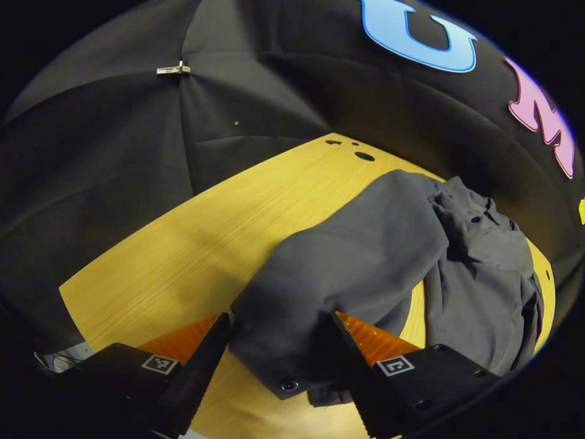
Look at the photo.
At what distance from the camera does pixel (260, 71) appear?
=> Roughly 45.7 centimeters
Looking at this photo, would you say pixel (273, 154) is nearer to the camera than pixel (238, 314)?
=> No
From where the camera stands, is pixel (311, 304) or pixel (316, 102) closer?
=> Pixel (311, 304)
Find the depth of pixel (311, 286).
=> Roughly 15.2 centimeters
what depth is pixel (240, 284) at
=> Roughly 16.7 centimeters
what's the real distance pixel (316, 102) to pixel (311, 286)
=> Roughly 61.8 centimeters
